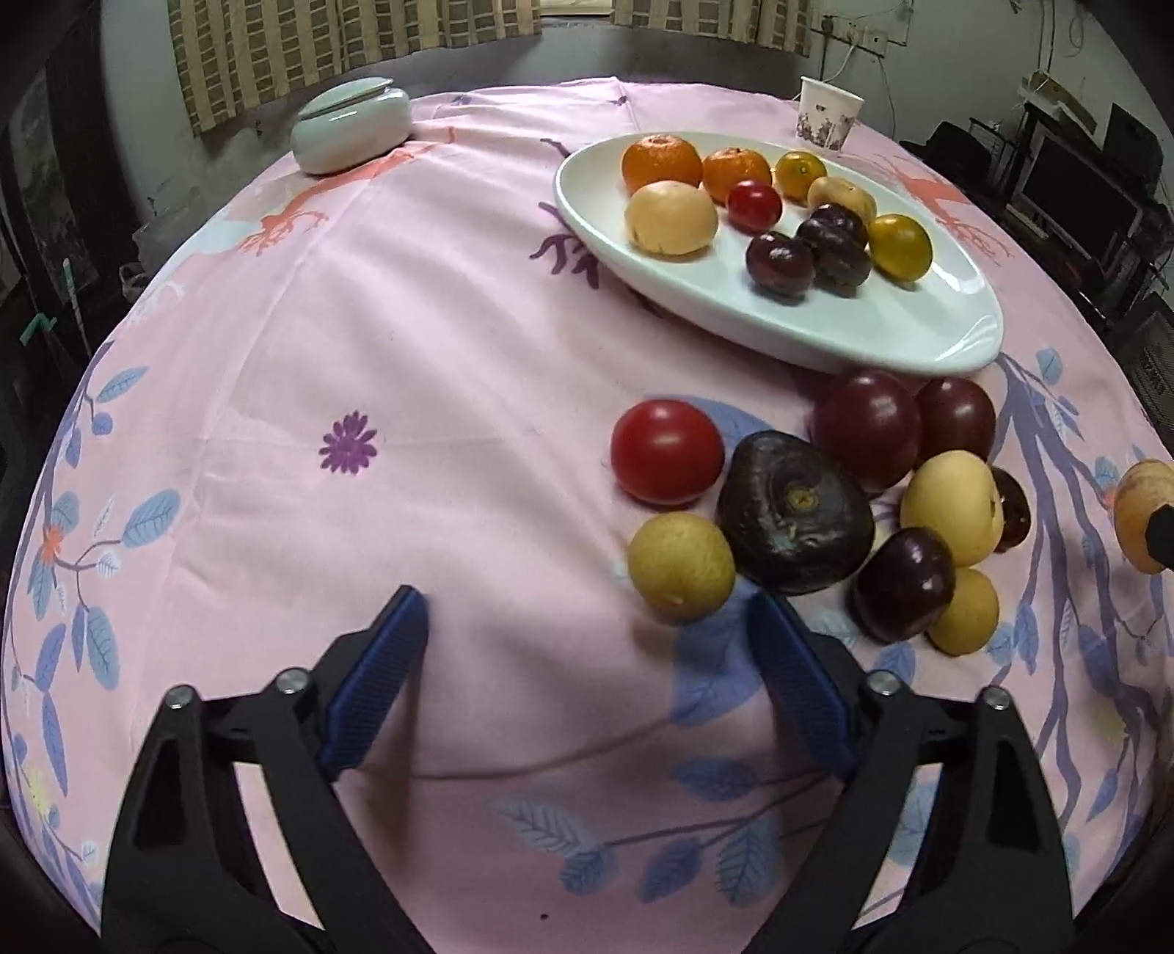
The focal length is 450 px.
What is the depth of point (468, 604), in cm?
11.7
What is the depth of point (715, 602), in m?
0.105
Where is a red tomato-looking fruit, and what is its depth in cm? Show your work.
Position in the image: (666, 448)
Endpoints: (610, 452), (724, 452)
Size in the image = 724 − 610 = 114 px
Physical size ≈ 3.2 cm
Depth = focal length × physical size / size in the image = 450 × 3.2 / 114 = 12.6 cm
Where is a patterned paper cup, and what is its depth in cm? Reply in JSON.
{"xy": [821, 117], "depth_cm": 31.7}
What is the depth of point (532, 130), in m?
0.356
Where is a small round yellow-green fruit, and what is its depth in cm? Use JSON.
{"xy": [679, 558], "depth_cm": 10.3}
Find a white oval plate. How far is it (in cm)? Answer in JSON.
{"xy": [939, 326], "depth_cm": 17.9}
